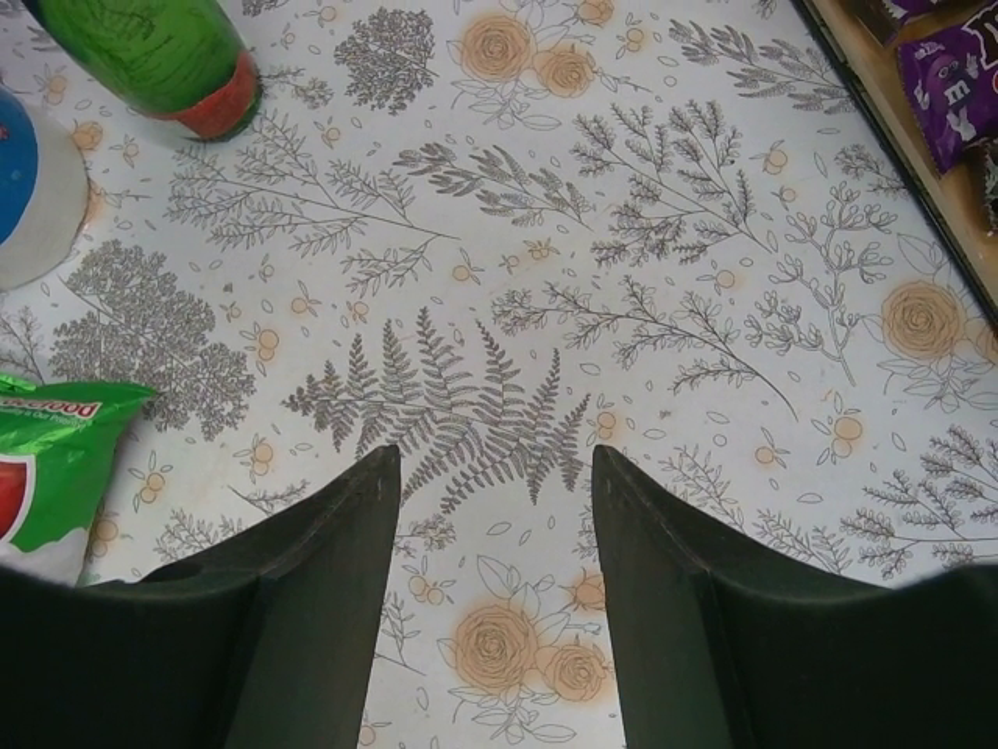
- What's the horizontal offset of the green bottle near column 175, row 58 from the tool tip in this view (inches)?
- Left: 5.7 in.
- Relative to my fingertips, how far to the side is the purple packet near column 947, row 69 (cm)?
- Right: 20.0 cm.
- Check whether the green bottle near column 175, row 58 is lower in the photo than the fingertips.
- No.
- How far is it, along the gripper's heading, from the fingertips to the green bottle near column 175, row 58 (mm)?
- 204 mm.
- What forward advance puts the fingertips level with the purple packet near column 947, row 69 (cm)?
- 20.0 cm.
